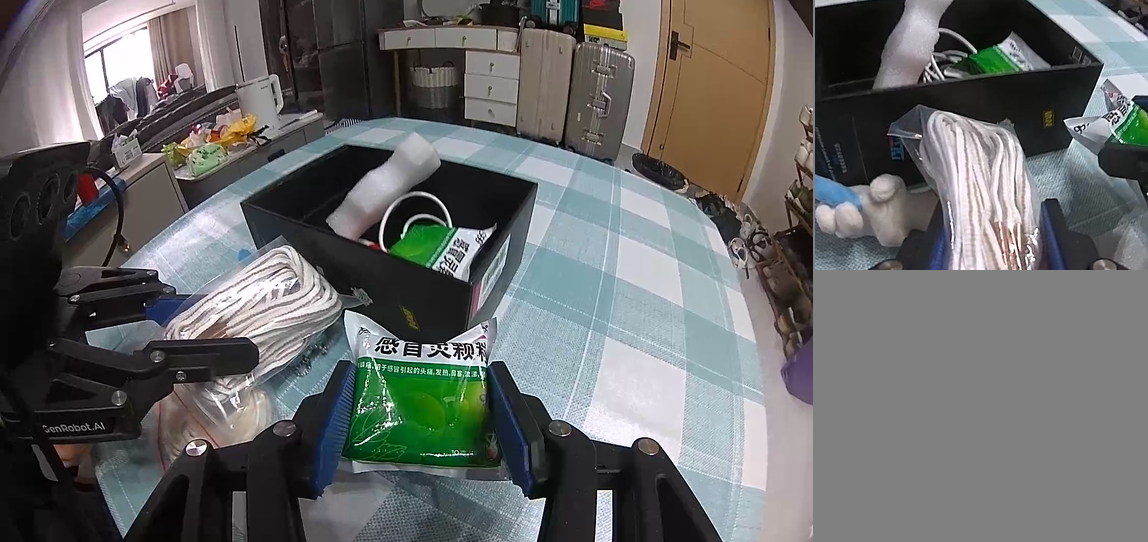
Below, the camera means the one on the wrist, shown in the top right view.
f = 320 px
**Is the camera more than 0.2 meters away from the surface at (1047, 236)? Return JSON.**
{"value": false}

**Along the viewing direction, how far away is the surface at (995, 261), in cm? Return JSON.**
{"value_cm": 10.0}

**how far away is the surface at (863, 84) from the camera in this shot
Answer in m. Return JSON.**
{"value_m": 0.251}

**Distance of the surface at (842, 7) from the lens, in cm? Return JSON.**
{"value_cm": 20.2}

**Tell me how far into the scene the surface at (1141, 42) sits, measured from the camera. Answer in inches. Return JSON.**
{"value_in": 16.0}

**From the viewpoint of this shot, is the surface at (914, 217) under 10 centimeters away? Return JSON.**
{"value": false}

